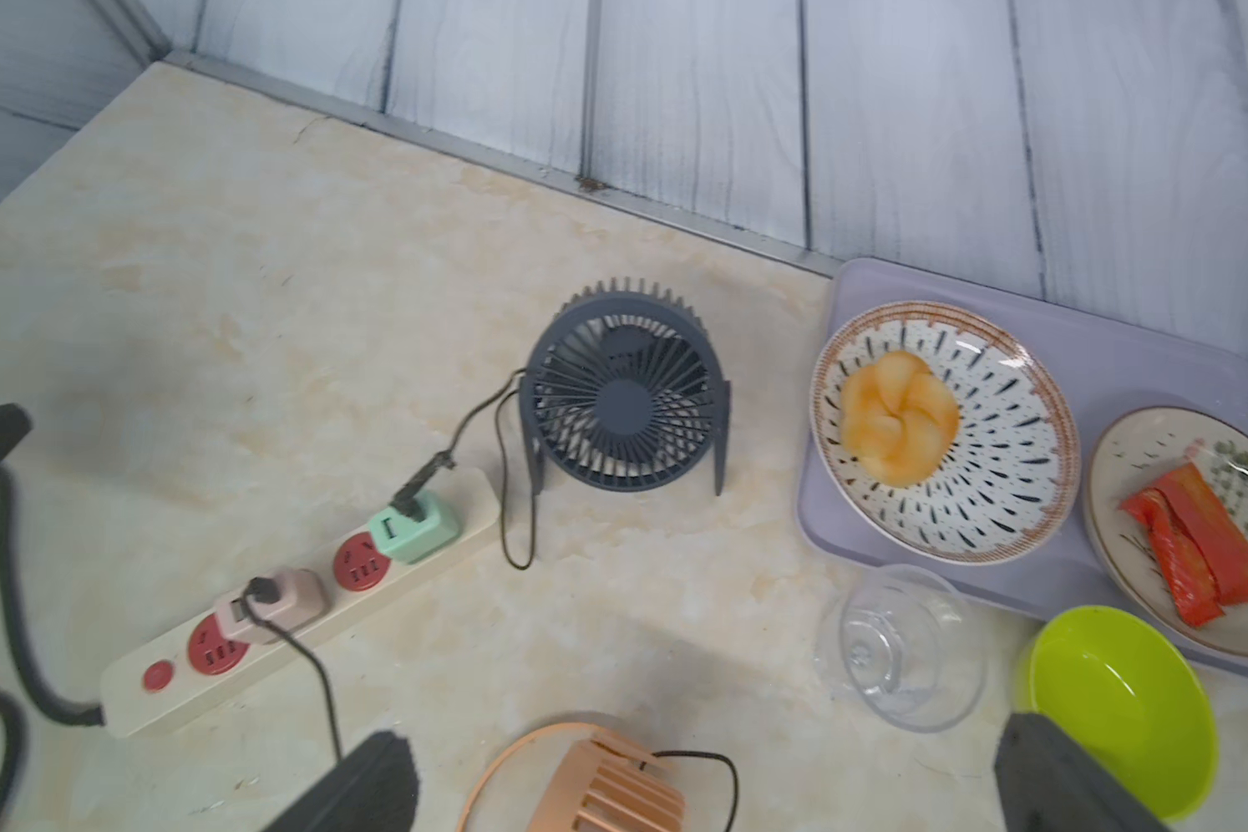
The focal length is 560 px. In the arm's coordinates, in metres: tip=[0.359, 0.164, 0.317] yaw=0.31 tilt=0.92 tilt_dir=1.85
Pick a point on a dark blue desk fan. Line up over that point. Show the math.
Dark blue desk fan: pixel (623, 397)
Spot straight below the gripper: (661, 723)
Offset right in the image ≈ -0.030 m
Offset up in the image ≈ 0.173 m
Image right, in the arm's axes = (cos(yaw), sin(yaw)) = (cos(0.31), sin(0.31)) = (0.952, 0.305)
Image up, in the arm's axes = (-sin(yaw), cos(yaw)) = (-0.305, 0.952)
Move = offset right * image right + offset up * image up = -0.030 * (0.952, 0.305) + 0.173 * (-0.305, 0.952) = (-0.081, 0.156) m
Goal = tip + move = (0.359, 0.164) + (-0.081, 0.156) = (0.278, 0.320) m
Length of the move = sqrt((-0.081)^2 + 0.156^2) = 0.176 m
Already lined up (within 0.02 m)? 0.176 >= 0.02, so no
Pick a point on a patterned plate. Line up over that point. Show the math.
Patterned plate: pixel (1014, 441)
Spot straight below the gripper: (661, 723)
Offset right in the image ≈ 0.276 m
Offset up in the image ≈ 0.188 m
Image right, in the arm's axes = (cos(yaw), sin(yaw)) = (cos(0.31), sin(0.31)) = (0.952, 0.305)
Image up, in the arm's axes = (-sin(yaw), cos(yaw)) = (-0.305, 0.952)
Move = offset right * image right + offset up * image up = 0.276 * (0.952, 0.305) + 0.188 * (-0.305, 0.952) = (0.205, 0.263) m
Goal = tip + move = (0.359, 0.164) + (0.205, 0.263) = (0.564, 0.427) m
Length of the move = sqrt(0.205^2 + 0.263^2) = 0.333 m
Already lined up (within 0.02 m)? 0.333 >= 0.02, so no
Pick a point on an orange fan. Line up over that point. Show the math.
Orange fan: pixel (596, 813)
Spot straight below the gripper: (661, 723)
Offset right in the image ≈ -0.029 m
Offset up in the image ≈ -0.033 m
Image right, in the arm's axes = (cos(yaw), sin(yaw)) = (cos(0.31), sin(0.31)) = (0.952, 0.305)
Image up, in the arm's axes = (-sin(yaw), cos(yaw)) = (-0.305, 0.952)
Move = offset right * image right + offset up * image up = -0.029 * (0.952, 0.305) + (-0.033) * (-0.305, 0.952) = (-0.018, -0.040) m
Goal = tip + move = (0.359, 0.164) + (-0.018, -0.040) = (0.341, 0.124) m
Length of the move = sqrt((-0.018)^2 + (-0.040)^2) = 0.044 m
Already lined up (within 0.02 m)? 0.044 >= 0.02, so no
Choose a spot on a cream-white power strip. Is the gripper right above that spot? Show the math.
Cream-white power strip: pixel (172, 692)
Spot straight below the gripper: (661, 723)
Offset right in the image ≈ -0.304 m
Offset up in the image ≈ 0.014 m
Image right, in the arm's axes = (cos(yaw), sin(yaw)) = (cos(0.31), sin(0.31)) = (0.952, 0.305)
Image up, in the arm's axes = (-sin(yaw), cos(yaw)) = (-0.305, 0.952)
Move = offset right * image right + offset up * image up = -0.304 * (0.952, 0.305) + 0.014 * (-0.305, 0.952) = (-0.294, -0.079) m
Goal = tip + move = (0.359, 0.164) + (-0.294, -0.079) = (0.065, 0.085) m
Length of the move = sqrt((-0.294)^2 + (-0.079)^2) = 0.304 m
Lined up (within 0.02 m)? 0.304 >= 0.02, so no
